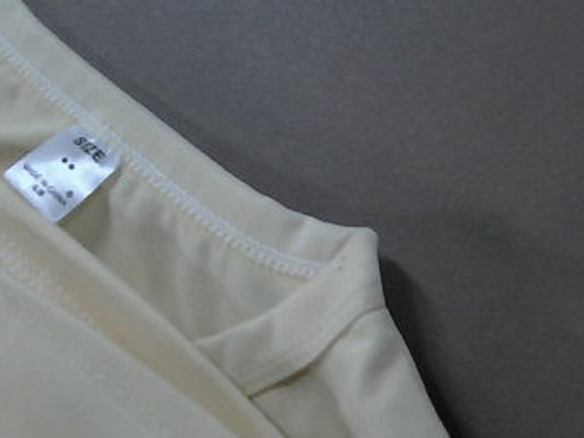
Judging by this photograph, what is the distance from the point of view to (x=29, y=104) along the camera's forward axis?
0.790ft

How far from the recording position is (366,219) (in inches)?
8.04

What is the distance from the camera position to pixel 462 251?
0.195m

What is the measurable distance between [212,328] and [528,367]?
0.267 feet

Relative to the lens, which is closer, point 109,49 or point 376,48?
point 376,48

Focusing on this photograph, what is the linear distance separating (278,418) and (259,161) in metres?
0.070

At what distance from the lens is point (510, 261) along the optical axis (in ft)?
0.626

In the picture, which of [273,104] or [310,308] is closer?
[310,308]

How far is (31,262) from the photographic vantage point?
21.5 centimetres

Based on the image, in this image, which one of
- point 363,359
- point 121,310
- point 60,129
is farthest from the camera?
point 60,129

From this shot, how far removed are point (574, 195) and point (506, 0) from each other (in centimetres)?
5.5

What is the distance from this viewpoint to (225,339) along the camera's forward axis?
0.656 ft

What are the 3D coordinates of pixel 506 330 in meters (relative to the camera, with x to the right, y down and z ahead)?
(0.053, 0.027, 0.188)

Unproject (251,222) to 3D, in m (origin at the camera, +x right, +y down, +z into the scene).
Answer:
(-0.011, 0.001, 0.209)

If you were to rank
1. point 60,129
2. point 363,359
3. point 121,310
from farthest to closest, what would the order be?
point 60,129 → point 121,310 → point 363,359

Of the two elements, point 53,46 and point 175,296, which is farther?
point 53,46

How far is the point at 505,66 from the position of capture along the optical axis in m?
0.201

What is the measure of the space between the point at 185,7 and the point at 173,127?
0.036 m

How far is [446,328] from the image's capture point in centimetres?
19.3

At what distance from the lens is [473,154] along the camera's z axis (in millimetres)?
199

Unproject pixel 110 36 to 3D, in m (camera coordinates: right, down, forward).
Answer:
(-0.054, -0.054, 0.239)

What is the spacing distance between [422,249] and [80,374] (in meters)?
0.093

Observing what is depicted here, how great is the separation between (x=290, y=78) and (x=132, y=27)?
0.053m
